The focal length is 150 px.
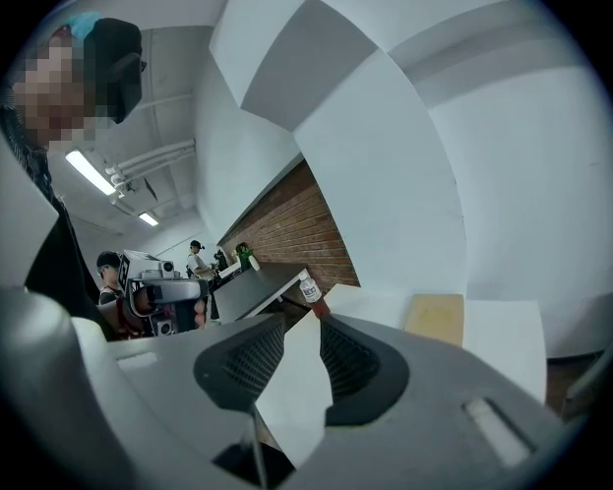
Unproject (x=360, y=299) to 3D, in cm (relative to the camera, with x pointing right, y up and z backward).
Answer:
(23.5, -23.7, -60.8)

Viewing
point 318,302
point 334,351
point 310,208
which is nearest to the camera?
point 334,351

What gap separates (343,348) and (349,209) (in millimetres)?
467

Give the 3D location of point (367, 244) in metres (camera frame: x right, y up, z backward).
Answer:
(0.216, 0.001, -0.507)

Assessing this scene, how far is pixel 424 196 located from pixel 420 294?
0.332 metres

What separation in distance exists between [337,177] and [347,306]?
51.5cm

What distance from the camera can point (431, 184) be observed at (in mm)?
281

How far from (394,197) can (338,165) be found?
191 millimetres

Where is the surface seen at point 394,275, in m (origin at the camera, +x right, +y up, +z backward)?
(0.316, -0.112, -0.491)

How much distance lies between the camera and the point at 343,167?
0.419 meters

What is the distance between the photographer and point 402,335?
64 millimetres

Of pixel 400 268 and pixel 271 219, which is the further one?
pixel 271 219

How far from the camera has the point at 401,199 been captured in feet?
1.150

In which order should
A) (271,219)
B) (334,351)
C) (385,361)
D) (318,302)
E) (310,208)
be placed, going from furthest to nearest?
(271,219), (310,208), (318,302), (334,351), (385,361)

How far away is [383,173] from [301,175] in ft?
1.808

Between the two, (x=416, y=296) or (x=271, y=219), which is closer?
(x=416, y=296)

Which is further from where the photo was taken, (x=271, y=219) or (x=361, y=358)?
(x=271, y=219)

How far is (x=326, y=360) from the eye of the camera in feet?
0.305

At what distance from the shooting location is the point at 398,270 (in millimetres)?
467

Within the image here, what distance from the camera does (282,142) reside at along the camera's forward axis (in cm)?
56.3

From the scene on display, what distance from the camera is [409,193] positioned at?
32.8cm

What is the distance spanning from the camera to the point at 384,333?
0.069 metres

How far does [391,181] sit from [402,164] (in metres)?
0.054
